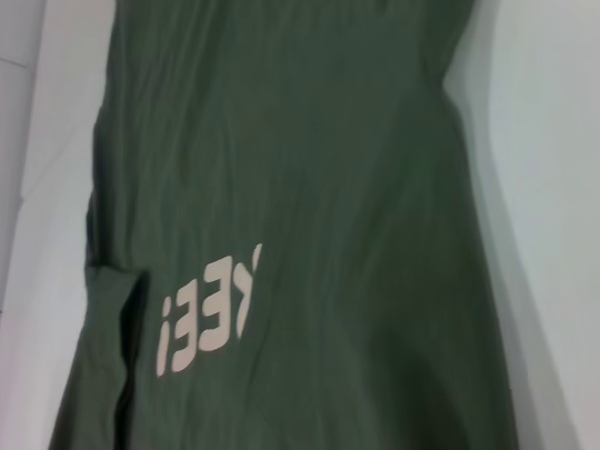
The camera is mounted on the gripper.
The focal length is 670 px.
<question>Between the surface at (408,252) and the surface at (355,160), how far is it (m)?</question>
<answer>0.059</answer>
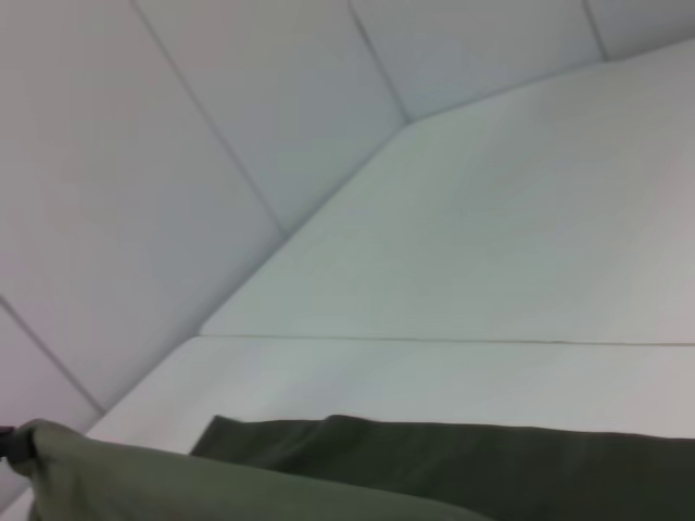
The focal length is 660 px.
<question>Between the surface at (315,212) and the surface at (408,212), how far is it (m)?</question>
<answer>0.302</answer>
